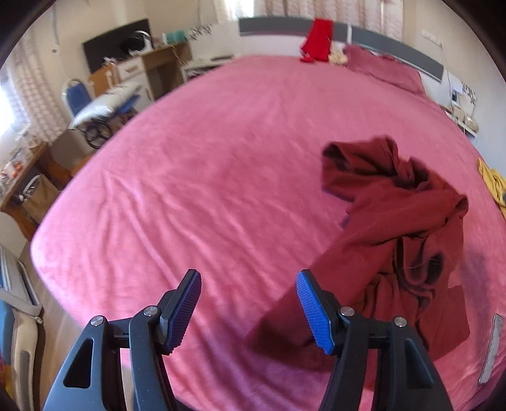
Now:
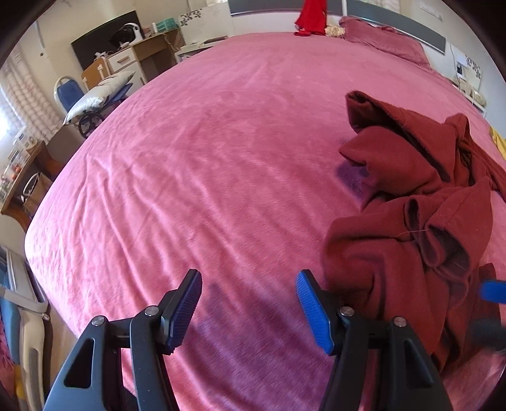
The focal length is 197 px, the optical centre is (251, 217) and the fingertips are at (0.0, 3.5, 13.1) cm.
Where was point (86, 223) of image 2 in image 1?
[117, 244]
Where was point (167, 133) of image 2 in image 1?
[196, 167]
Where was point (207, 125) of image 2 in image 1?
[235, 166]
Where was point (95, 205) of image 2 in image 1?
[126, 227]
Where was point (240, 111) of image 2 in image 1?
[264, 156]
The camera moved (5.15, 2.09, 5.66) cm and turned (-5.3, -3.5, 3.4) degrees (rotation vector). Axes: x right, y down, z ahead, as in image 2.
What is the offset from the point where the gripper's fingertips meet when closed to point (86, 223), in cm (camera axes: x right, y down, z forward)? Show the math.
In image 1: (117, 244)
Lens distortion: too large to triangulate
Depth by eye ~ 21.6 cm
Right of the camera ~ -24.5 cm
Down from the camera ~ 1.0 cm
From the fingertips = (right, down, depth) - fingertips = (-24.5, 1.0, 21.6) - (0.0, 3.5, 13.1) = (-24.5, -2.5, 8.5) cm
Is that point where the fingertips would close? no
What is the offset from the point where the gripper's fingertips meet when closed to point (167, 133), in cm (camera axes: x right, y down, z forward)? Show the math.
In image 1: (196, 167)
Lens distortion: too large to triangulate
Depth by eye ~ 28.0 cm
Right of the camera ~ -13.7 cm
Down from the camera ~ -13.7 cm
From the fingertips = (right, down, depth) - fingertips = (-13.7, -13.7, 28.0) - (0.0, 3.5, 13.1) = (-13.7, -17.2, 14.9) cm
Is that point where the fingertips would close? no
